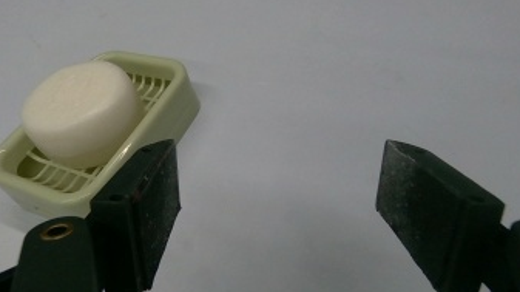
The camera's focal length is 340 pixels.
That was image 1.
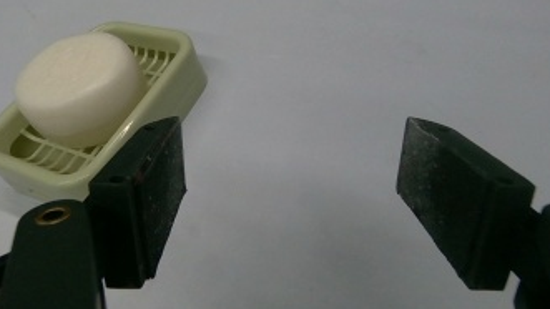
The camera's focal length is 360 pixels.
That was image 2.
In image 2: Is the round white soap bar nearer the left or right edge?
left
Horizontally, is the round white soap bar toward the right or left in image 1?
left
